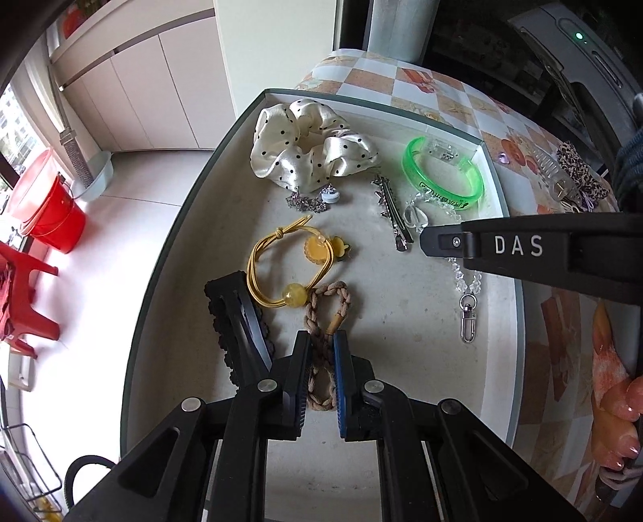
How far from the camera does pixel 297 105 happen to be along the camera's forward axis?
151 millimetres

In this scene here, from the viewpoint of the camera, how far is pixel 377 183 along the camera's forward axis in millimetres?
170

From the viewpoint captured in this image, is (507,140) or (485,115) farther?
(485,115)

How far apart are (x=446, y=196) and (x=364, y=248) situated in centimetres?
7.9

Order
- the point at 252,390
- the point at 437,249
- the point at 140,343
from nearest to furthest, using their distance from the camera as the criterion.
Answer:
the point at 252,390 < the point at 140,343 < the point at 437,249

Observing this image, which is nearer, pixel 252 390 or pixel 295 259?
pixel 252 390

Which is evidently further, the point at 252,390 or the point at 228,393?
the point at 228,393

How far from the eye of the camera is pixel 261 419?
0.213 ft

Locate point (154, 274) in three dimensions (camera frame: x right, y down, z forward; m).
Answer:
(-0.088, 0.000, 0.107)

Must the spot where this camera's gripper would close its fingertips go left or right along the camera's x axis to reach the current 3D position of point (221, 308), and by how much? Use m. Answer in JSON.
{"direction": "left", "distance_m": 0.056}

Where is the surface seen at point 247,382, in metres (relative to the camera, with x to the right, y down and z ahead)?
(-0.039, 0.055, 0.114)

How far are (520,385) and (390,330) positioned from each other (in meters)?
0.09

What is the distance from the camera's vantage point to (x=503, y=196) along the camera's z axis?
0.15 m

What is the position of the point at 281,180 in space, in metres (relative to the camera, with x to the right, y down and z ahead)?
(-0.029, -0.063, 0.155)

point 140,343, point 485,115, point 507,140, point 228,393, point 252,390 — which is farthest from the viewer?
point 485,115

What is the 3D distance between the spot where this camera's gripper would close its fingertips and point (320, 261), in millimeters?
44

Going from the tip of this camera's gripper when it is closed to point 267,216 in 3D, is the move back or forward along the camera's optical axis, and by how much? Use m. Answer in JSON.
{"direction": "forward", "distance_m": 0.026}

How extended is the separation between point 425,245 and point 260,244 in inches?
4.00

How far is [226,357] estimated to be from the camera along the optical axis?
0.12m

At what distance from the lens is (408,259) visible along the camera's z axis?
0.503 feet

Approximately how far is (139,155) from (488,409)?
1534 millimetres

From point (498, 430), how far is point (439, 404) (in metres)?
0.09

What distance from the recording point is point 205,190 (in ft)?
0.45

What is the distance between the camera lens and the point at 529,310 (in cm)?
15.0

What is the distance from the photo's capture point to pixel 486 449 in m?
0.05

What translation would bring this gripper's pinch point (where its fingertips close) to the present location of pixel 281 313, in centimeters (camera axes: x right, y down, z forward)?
(-2.4, -1.3, 0.4)

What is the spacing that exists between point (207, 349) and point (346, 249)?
100 mm
